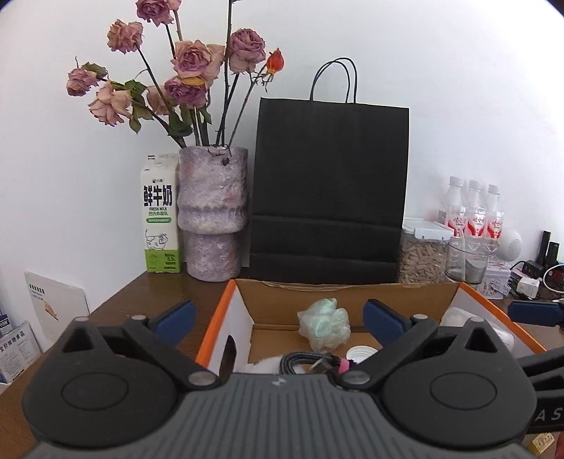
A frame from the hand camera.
From the lens, the milk carton near (160, 215) is about 46.8 cm away.
Between the surface at (446, 150) and the open cardboard box near (353, 300), the lens is nearest to the open cardboard box near (353, 300).
From where the picture was taken, the surface at (77, 258) is about 63.0 cm away.
The depth of the black paper bag near (330, 187) is 41.7 cm.
Measured from the camera, the surface at (372, 121) is 38.2 cm away.
Looking through the camera, the surface at (229, 109) is about 49.1 cm away.
As far as I can tell, the surface at (70, 204) is 58.9 cm from the camera.
